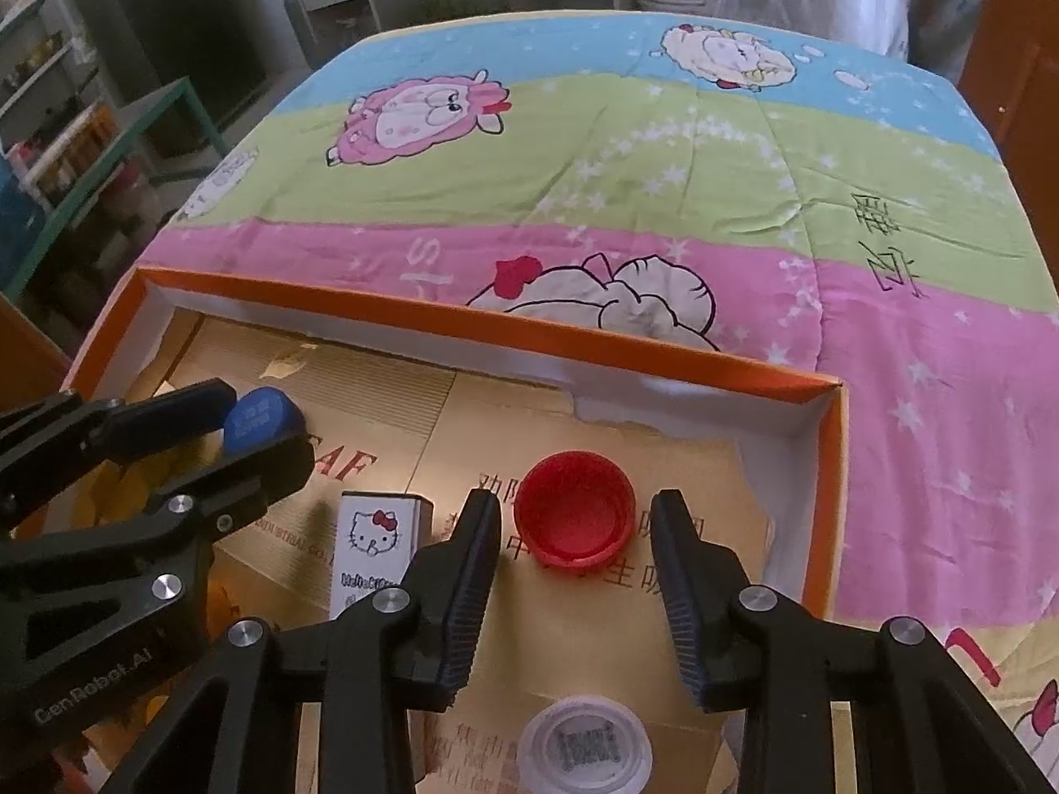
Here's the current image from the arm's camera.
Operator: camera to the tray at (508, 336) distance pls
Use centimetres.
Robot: 13.5
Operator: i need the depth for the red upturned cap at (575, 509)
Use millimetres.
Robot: 121
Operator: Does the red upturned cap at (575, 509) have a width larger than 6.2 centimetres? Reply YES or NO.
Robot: NO
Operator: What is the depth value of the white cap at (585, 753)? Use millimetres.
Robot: 95
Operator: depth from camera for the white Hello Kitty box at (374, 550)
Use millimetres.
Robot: 113
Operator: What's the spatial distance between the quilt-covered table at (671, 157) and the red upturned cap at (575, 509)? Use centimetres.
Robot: 16.4
